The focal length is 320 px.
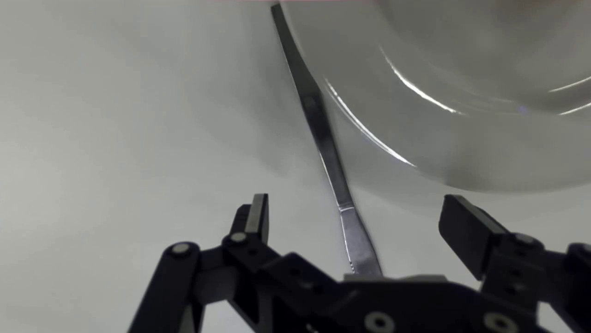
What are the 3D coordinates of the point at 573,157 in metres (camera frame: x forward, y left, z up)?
(0.163, -0.145, 0.005)

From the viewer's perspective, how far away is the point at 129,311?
7.87 inches

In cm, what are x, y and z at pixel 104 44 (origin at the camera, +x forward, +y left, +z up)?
(15.0, 8.8, 5.8)

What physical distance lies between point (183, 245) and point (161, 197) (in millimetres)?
78

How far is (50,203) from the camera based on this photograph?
0.571ft

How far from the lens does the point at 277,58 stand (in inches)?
6.15

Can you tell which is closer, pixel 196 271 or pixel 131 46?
pixel 196 271

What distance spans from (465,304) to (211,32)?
0.146 metres

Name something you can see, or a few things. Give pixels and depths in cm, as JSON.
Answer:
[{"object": "knife", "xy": [325, 136], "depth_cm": 17.1}]

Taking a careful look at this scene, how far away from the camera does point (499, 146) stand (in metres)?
0.161

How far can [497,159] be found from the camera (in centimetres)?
16.1

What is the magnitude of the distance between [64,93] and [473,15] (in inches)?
7.86

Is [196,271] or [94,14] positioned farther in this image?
[94,14]

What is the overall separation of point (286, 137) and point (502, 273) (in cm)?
11.1

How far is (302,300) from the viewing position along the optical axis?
0.079 m

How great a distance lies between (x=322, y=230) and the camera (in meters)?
0.190

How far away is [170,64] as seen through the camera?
15.4 centimetres

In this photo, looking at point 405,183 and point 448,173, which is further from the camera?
point 405,183
